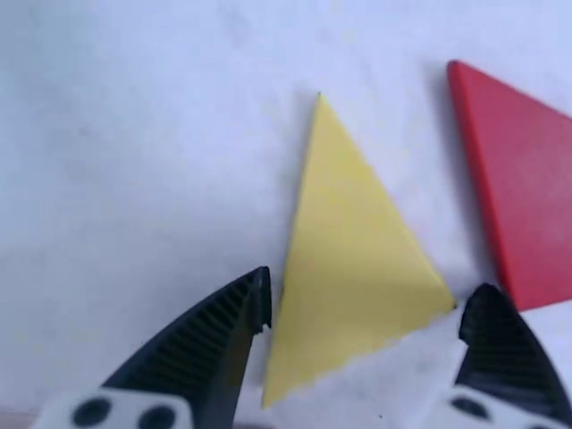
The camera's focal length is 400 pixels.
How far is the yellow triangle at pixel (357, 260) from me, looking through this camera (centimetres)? It's roughly 12.2 cm from the lens.
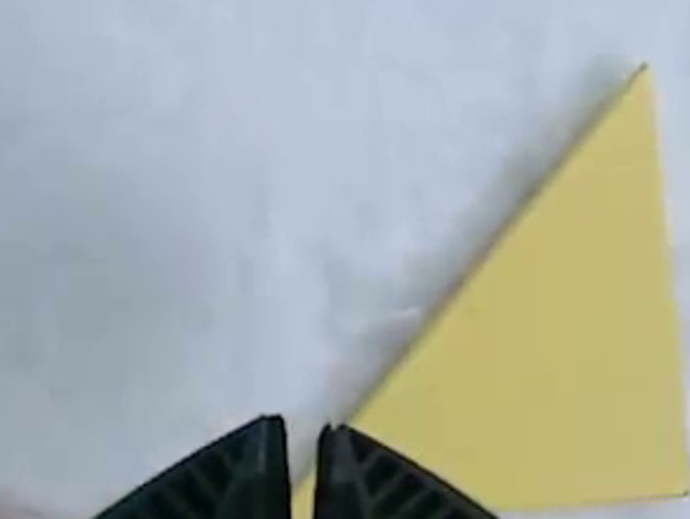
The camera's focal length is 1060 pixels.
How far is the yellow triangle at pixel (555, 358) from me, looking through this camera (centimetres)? It's roughly 17.8 cm from the lens.
